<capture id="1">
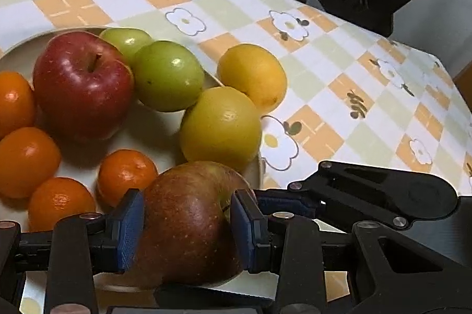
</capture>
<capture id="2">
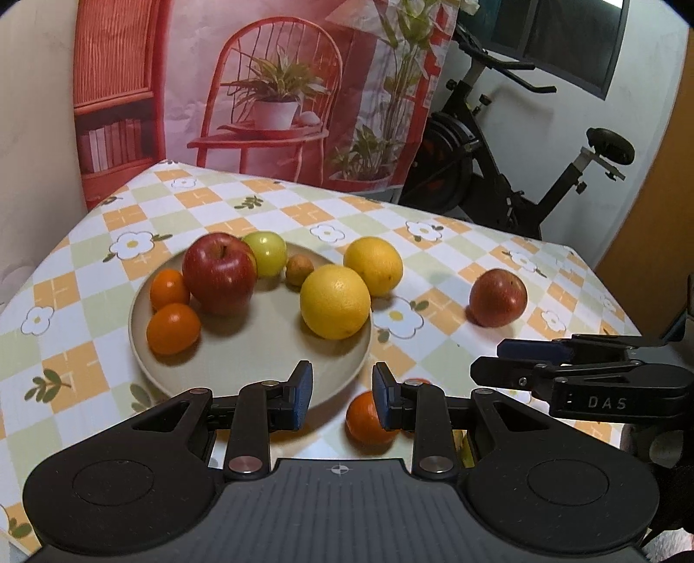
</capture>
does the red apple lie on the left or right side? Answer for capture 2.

Left

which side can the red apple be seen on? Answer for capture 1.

Left

